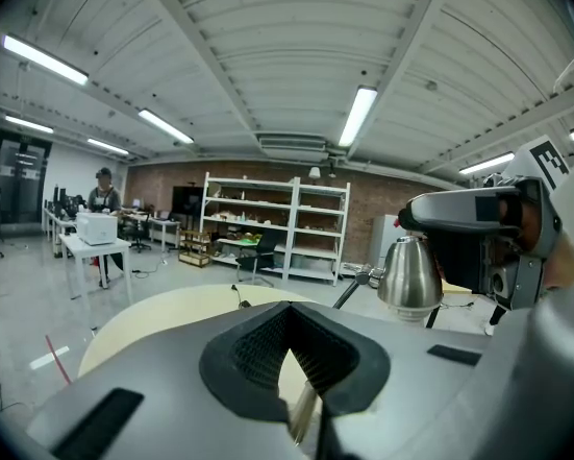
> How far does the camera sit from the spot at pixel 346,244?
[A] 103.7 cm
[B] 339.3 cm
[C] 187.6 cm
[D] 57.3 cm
B
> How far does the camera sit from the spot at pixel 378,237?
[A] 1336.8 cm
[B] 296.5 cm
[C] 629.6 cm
B
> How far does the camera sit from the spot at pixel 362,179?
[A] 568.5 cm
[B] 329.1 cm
B
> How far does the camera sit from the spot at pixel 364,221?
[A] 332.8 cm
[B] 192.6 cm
A
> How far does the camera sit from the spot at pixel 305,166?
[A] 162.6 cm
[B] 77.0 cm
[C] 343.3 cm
C
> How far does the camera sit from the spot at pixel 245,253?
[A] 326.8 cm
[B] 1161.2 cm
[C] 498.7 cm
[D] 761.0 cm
A
